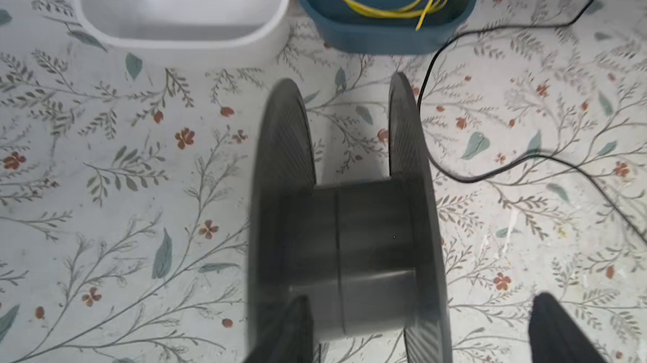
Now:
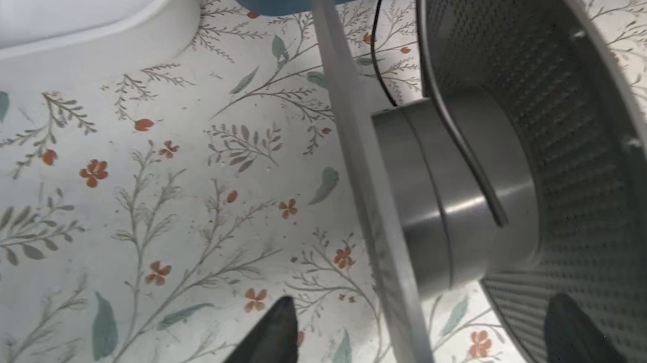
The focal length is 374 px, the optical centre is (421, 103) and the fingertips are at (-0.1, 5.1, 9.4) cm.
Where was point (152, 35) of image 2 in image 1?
[252, 51]
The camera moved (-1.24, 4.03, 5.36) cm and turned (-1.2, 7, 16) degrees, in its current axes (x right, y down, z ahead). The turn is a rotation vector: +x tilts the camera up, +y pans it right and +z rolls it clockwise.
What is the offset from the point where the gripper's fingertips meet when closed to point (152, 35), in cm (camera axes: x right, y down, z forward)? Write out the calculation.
Match in image 1: (252, 51)
Lens distortion: small
With the camera's turn undone = (252, 51) rotated by (1.2, -7, -16) degrees = (184, 98)
Parallax in y = 98 − 35 = 63 px
Pixels from centre = 98 − 103 = -5 px
Depth = (focal length × move down − pixels from centre × move ahead) / parallax = (374 × 4.03 − (-5) × 5.36) / 63 = (1507.22 − (-26.8)) / 63 = 1534.02 / 63 = 24.3 cm
Right of the camera ≈ -17.5 cm
Down from the camera ≈ -4.1 cm
From the fingertips = (right, down, depth) − fingertips = (-17.5, -4.1, 24.3) − (-0.1, 5.1, 9.4) = (-17.4, -9.2, 14.9) cm
Between the fingers? no
